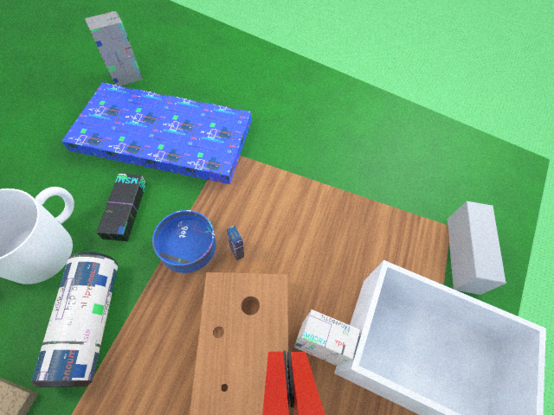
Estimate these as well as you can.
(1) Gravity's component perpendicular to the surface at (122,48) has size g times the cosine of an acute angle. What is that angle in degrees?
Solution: 90 degrees.
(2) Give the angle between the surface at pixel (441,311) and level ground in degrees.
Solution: 89 degrees.
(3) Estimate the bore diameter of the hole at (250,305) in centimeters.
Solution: 2.1cm.
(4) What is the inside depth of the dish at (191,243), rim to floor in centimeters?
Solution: 2.4cm.
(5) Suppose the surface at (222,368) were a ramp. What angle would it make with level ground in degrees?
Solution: 0 degrees.
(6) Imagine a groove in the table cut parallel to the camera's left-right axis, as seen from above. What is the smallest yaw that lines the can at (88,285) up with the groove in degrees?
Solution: 89 degrees.
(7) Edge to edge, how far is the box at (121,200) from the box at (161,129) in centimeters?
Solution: 2.6cm.
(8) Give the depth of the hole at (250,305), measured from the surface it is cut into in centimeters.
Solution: 1.8cm.
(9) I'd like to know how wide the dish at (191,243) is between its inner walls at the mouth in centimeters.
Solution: 7.2cm.
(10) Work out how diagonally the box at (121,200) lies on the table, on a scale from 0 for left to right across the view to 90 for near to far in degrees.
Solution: 86 degrees.
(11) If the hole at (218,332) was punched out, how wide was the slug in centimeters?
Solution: 1.2cm.
